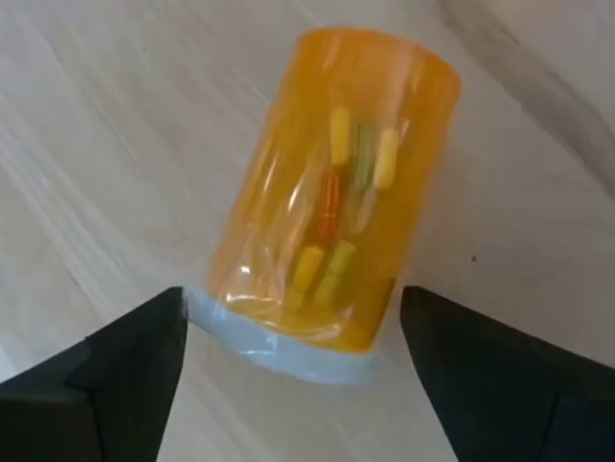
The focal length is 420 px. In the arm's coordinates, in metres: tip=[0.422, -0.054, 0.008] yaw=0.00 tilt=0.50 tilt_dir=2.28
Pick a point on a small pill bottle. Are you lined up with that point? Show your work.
Small pill bottle: pixel (290, 302)
Where the gripper would land: (296, 307)
Offset right in the picture: about 0.005 m
Offset up in the picture: about 0.005 m
Picture right, in the arm's axes = (cos(yaw), sin(yaw)) = (cos(0.00), sin(0.00)) = (1.000, 0.000)
Picture up, in the arm's axes = (-sin(yaw), cos(yaw)) = (0.000, 1.000)
Move = offset right * picture right + offset up * picture up = 0.005 * (1.000, 0.000) + 0.005 * (0.000, 1.000) = (0.005, 0.005) m
Goal = tip + move = (0.422, -0.054) + (0.005, 0.005) = (0.427, -0.049) m
Distance to move = sqrt(0.005^2 + 0.005^2) = 0.007 m
Lined up (within 0.02 m)? 0.007 < 0.02, so yes
